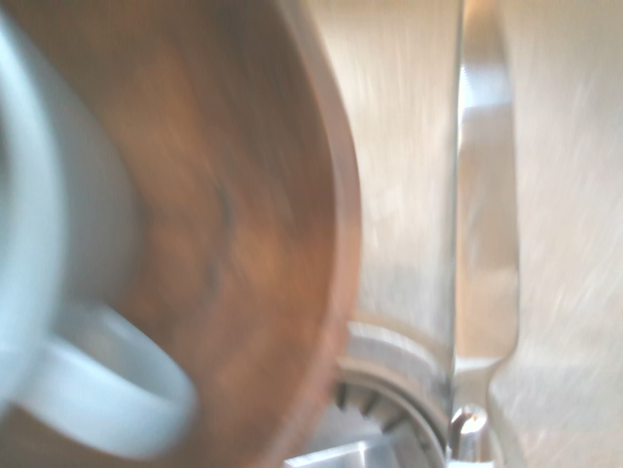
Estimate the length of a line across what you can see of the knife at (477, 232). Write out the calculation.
Actual span ≈ 1.9 cm
Edges: (455, 232), (517, 234)
Apparent span = √((517 - 455)² + (234 - 232)²) = 62 px
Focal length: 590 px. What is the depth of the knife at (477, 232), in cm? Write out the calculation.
Depth = focal length · actual span / apparent span = 590 · 1.9 / 62 = 18.1 cm
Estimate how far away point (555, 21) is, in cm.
18.6
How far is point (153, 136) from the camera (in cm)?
17.5
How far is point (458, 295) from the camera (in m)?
0.184
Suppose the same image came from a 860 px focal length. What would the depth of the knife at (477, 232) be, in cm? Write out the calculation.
Depth = focal length · actual span / apparent span = 860 · 1.9 / 62 = 26.4 cm
